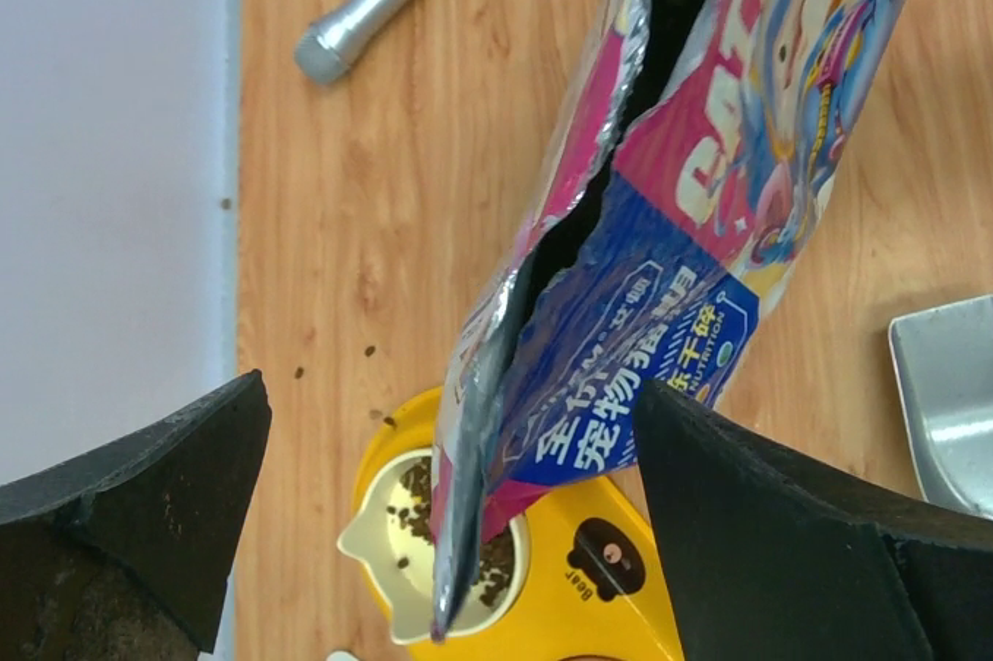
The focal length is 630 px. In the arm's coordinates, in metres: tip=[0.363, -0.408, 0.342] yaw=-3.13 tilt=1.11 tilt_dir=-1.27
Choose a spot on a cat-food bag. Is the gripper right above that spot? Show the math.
Cat-food bag: at (644, 294)
Where the gripper would land: (679, 403)
Error right in the picture ≈ 0.034 m, after correcting for the viewing angle (in raw pixels, the point is left of the landing spot)
Error up in the picture ≈ 0.030 m
Picture right, in the arm's axes = (cos(yaw), sin(yaw)) = (cos(-3.13), sin(-3.13)) = (-1.000, -0.012)
Picture up, in the arm's axes = (-sin(yaw), cos(yaw)) = (0.012, -1.000)
Move = error right · picture right + error up · picture up = 0.034 · (-1.000, -0.012) + 0.030 · (0.012, -1.000) = (-0.034, -0.030) m
New position = tip + move = (0.363, -0.408) + (-0.034, -0.030) = (0.329, -0.438) m
Length of the move = √((-0.034)² + (-0.030)²) = 0.045 m
Lined up (within 0.02 m)? 0.045 ≥ 0.02, so no
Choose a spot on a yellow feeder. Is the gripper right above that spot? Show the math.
Yellow feeder: at (638, 610)
Where the gripper would land: (679, 403)
Error right in the picture ≈ -0.021 m
Error up in the picture ≈ -0.127 m
Picture right, in the arm's axes = (cos(yaw), sin(yaw)) = (cos(-3.13), sin(-3.13)) = (-1.000, -0.012)
Picture up, in the arm's axes = (-sin(yaw), cos(yaw)) = (0.012, -1.000)
Move = error right · picture right + error up · picture up = -0.021 · (-1.000, -0.012) + (-0.127) · (0.012, -1.000) = (0.019, 0.127) m
New position = tip + move = (0.363, -0.408) + (0.019, 0.127) = (0.382, -0.281) m
Length of the move = √(0.019² + 0.127²) = 0.128 m
Lined up (within 0.02 m)? 0.128 ≥ 0.02, so no
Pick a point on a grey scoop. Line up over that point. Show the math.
Grey scoop: at (980, 413)
Where the gripper would land: (679, 403)
Error right in the picture ≈ 0.162 m
Error up in the picture ≈ -0.004 m
Picture right, in the arm's axes = (cos(yaw), sin(yaw)) = (cos(-3.13), sin(-3.13)) = (-1.000, -0.012)
Picture up, in the arm's axes = (-sin(yaw), cos(yaw)) = (0.012, -1.000)
Move = error right · picture right + error up · picture up = 0.162 · (-1.000, -0.012) + (-0.004) · (0.012, -1.000) = (-0.162, 0.002) m
New position = tip + move = (0.363, -0.408) + (-0.162, 0.002) = (0.201, -0.406) m
Length of the move = √((-0.162)² + 0.002²) = 0.162 m
Lined up before moving (within 0.02 m)? 0.162 ≥ 0.02, so no
